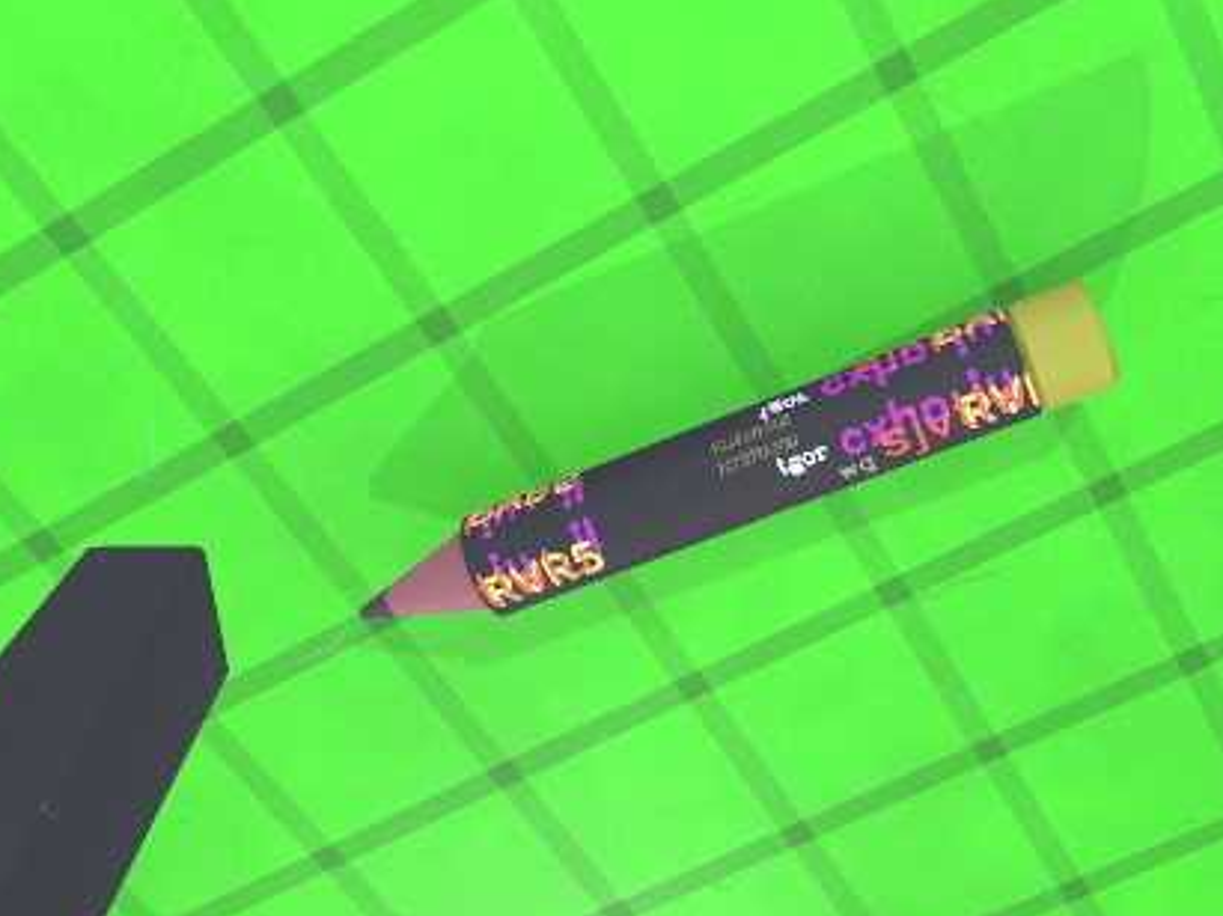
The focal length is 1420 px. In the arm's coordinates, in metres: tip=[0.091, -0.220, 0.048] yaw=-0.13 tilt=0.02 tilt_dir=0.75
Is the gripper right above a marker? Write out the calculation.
Marker: at (766, 459)
Where the gripper would land: (779, 205)
Offset right in the image ≈ -0.002 m
Offset up in the image ≈ -0.032 m
Image right, in the arm's axes = (cos(yaw), sin(yaw)) = (cos(-0.13), sin(-0.13)) = (0.992, -0.130)
Image up, in the arm's axes = (-sin(yaw), cos(yaw)) = (0.130, 0.992)
Move = offset right · image right + offset up · image up = -0.002 · (0.992, -0.130) + (-0.032) · (0.130, 0.992) = (-0.006, -0.031) m
New position = tip + move = (0.091, -0.220) + (-0.006, -0.031) = (0.085, -0.251) m
Length of the move = √((-0.006)² + (-0.031)²) = 0.032 m
Lined up (within 0.02 m)? 0.032 ≥ 0.02, so no
